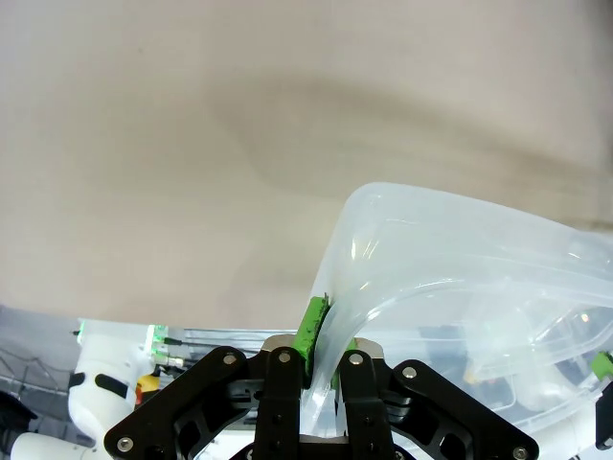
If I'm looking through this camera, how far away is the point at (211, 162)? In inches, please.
11.4 inches

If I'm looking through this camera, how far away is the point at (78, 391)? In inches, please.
16.2 inches

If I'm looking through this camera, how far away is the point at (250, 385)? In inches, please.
4.1 inches

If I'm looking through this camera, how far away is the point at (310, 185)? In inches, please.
12.3 inches

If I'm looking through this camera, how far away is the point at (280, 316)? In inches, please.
16.8 inches

